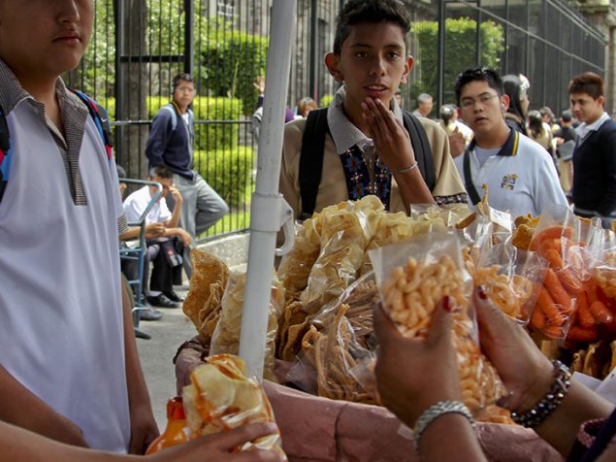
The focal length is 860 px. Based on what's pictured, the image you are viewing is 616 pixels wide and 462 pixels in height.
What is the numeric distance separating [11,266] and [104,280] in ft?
0.80

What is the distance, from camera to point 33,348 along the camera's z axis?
6.05 ft

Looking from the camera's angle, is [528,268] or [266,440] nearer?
[266,440]

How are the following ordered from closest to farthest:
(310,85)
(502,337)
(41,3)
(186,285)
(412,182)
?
(502,337)
(41,3)
(412,182)
(186,285)
(310,85)

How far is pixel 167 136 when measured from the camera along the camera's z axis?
869cm

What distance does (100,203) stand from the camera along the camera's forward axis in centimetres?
201

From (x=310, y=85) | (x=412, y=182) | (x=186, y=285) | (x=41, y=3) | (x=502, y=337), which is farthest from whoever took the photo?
(x=310, y=85)

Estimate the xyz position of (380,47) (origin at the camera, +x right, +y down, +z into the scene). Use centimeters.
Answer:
(27, -67, 314)

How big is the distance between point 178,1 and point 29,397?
8.79 meters

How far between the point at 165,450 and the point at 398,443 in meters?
0.50

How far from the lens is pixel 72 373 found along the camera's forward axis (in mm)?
1891

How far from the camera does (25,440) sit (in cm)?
120

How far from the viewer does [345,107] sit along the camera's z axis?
10.5ft

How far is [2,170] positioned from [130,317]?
60 cm

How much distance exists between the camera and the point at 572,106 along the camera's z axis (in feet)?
26.6

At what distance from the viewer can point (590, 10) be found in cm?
3852

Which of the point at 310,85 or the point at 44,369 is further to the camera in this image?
the point at 310,85

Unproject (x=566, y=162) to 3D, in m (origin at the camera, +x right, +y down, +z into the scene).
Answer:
(3.58, -0.95, 12.06)

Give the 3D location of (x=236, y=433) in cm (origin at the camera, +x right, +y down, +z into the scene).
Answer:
(-12, 32, 138)

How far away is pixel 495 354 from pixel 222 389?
50 cm

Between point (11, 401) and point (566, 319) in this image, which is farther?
point (566, 319)

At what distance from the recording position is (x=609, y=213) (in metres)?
6.95

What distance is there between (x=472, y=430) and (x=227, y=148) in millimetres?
10524
